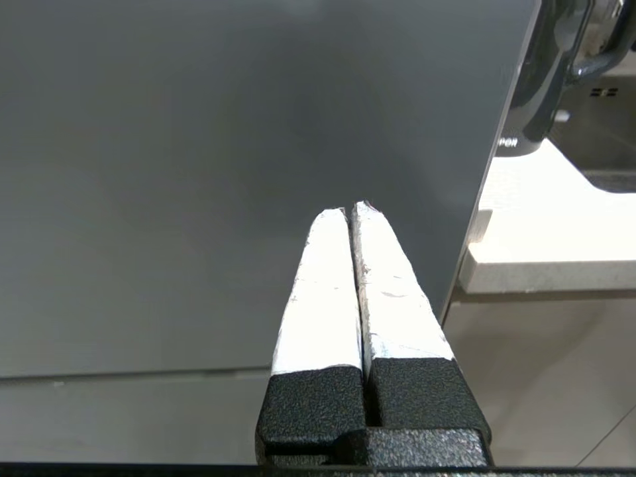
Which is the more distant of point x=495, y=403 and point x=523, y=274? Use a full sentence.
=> Depth comparison of point x=495, y=403 and point x=523, y=274: the farther is point x=495, y=403.
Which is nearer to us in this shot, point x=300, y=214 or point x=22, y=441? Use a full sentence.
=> In the comparison between point x=300, y=214 and point x=22, y=441, the closer to the camera is point x=300, y=214.
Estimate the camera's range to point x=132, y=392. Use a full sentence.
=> The camera sees point x=132, y=392 at a depth of 14.9 in.
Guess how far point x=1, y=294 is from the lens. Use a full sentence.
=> Point x=1, y=294 lies at roughly 11.7 in from the camera.
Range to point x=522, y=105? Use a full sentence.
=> Point x=522, y=105 sits 18.0 in from the camera.
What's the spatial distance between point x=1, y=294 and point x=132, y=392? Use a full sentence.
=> The estimated distance from point x=132, y=392 to point x=1, y=294 is 5.5 in.
